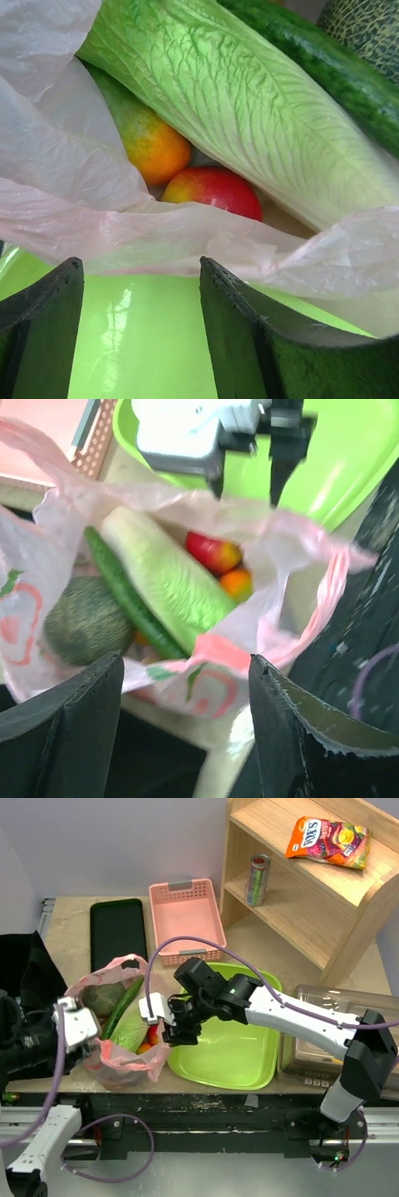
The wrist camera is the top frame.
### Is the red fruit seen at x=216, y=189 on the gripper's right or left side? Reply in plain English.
right

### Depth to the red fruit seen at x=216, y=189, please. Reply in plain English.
245mm or so.

